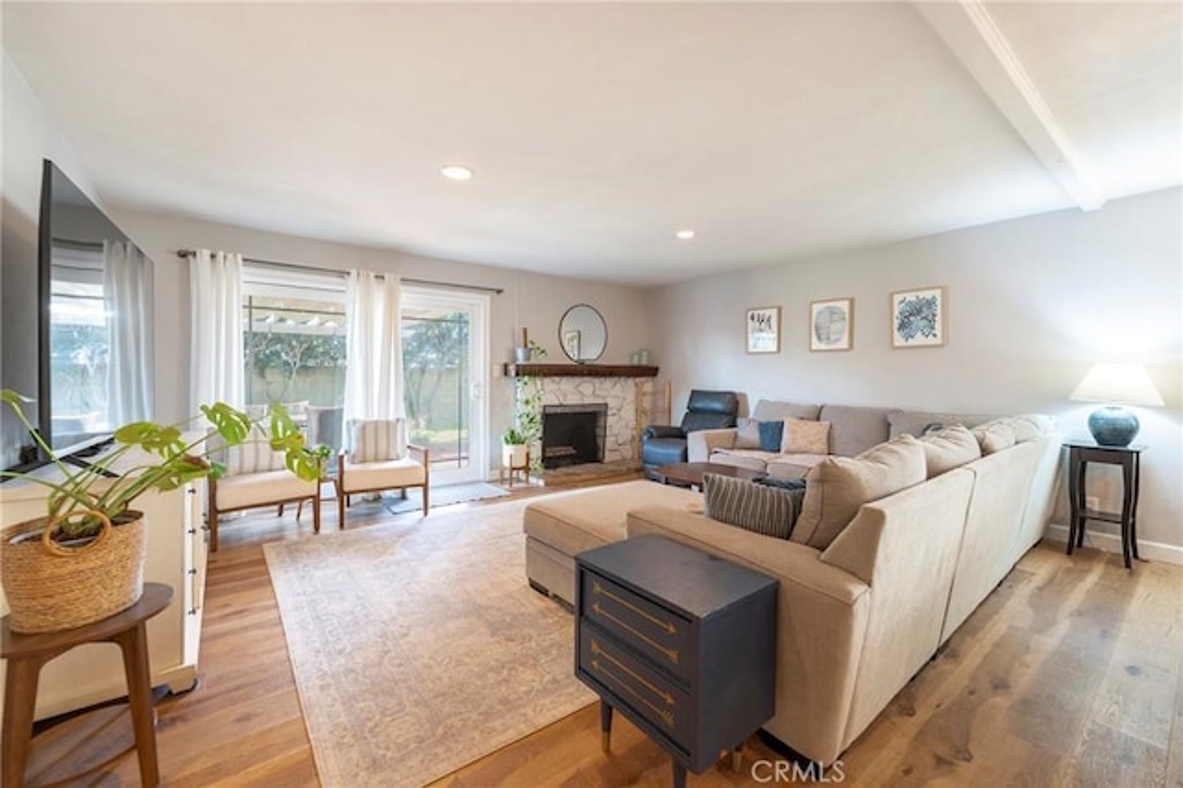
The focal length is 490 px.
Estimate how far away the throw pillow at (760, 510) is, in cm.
173.9
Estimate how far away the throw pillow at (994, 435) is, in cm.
245.7
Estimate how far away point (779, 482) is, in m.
1.861
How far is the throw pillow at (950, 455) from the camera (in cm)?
205.0
